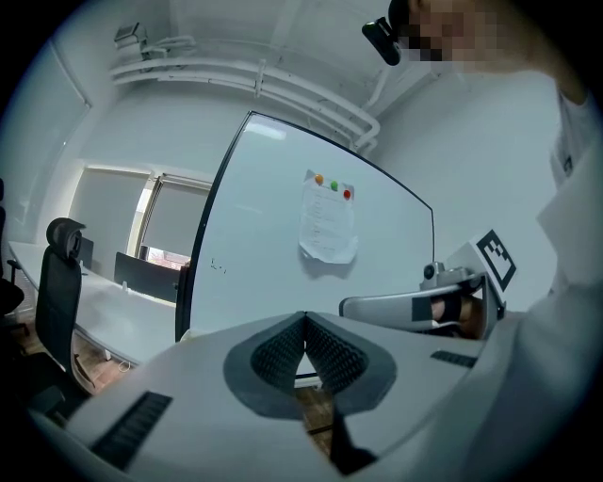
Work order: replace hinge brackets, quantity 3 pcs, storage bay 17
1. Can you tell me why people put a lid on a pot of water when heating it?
A lid traps heat and steam, so the water comes to a boil faster.
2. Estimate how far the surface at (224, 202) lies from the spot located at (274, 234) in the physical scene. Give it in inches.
Around 6.4 inches
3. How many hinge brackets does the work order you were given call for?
The work order calls for 3 pcs of hinge brackets.
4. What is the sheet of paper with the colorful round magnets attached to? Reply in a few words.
The whiteboard
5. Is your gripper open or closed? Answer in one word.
Closed
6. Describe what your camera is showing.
A fisheye view of a bright office shows a whiteboard on a stand, desks with an office chair, pipes near the ceiling, and a person on the right with another handheld device.
